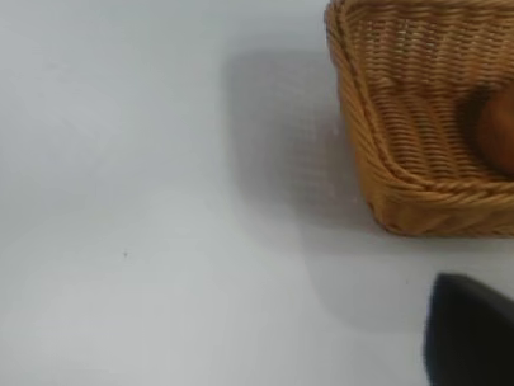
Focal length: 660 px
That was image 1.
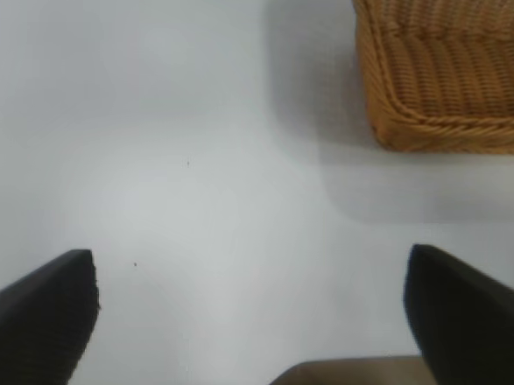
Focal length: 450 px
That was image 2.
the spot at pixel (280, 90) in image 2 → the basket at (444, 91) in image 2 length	158 mm
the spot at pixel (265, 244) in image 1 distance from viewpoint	446 mm
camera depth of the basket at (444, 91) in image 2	438 mm
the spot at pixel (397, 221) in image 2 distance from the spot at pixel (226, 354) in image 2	182 mm
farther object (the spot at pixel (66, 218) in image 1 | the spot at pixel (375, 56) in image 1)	the spot at pixel (375, 56) in image 1
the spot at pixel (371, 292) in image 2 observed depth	368 mm
